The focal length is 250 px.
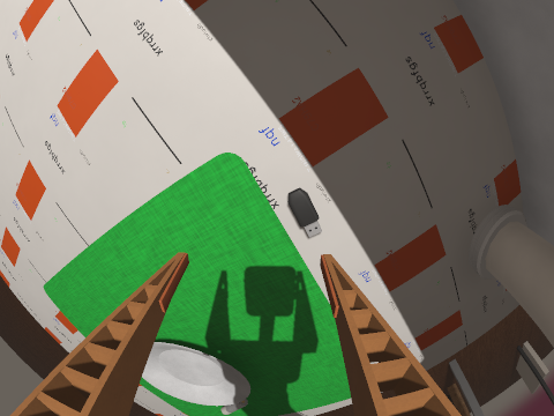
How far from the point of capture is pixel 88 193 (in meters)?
0.203

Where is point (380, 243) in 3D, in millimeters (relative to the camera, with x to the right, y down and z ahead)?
(96, 33, 217)

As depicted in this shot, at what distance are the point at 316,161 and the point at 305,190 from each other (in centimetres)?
2.5

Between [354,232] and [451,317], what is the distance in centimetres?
21.8

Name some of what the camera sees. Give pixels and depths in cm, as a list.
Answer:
- plate (194,376): 30.3 cm
- battery (233,407): 32.0 cm
- plug (304,212): 19.7 cm

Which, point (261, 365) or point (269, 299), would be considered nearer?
point (269, 299)

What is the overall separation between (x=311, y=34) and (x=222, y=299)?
256 mm

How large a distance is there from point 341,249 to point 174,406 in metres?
0.479

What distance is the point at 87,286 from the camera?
0.819 ft

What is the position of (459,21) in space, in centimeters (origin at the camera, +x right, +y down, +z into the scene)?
(16.4, -16.8, 13.7)

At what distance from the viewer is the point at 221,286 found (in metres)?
0.237

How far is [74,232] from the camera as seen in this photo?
221mm

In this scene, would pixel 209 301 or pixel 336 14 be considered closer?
pixel 336 14

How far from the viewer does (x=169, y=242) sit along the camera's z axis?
22.0 cm

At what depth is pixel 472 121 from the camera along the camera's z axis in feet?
0.563

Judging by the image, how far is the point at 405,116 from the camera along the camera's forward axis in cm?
17.5

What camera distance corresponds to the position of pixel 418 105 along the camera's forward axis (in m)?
0.171
